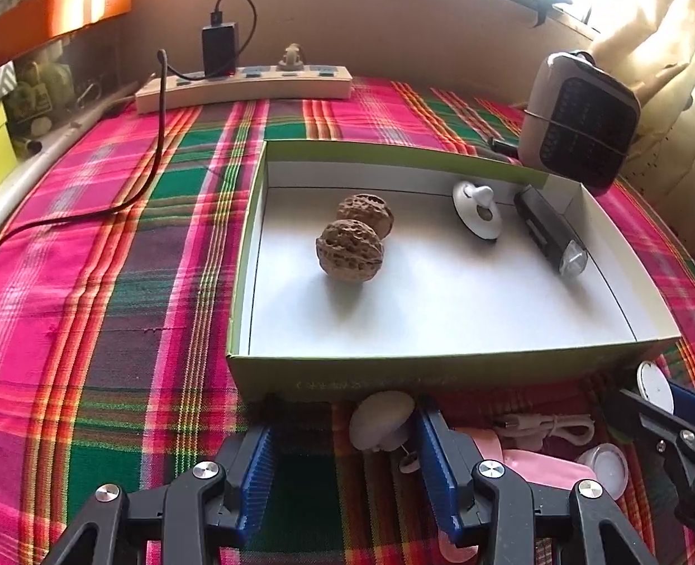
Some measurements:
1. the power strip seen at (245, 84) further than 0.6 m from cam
no
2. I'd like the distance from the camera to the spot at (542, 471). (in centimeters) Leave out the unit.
9.3
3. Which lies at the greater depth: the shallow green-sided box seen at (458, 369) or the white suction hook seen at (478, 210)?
white suction hook
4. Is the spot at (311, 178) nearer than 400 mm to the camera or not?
yes
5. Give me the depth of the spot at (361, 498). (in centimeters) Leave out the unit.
10.4
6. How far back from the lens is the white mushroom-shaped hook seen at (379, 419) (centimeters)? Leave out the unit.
10.7
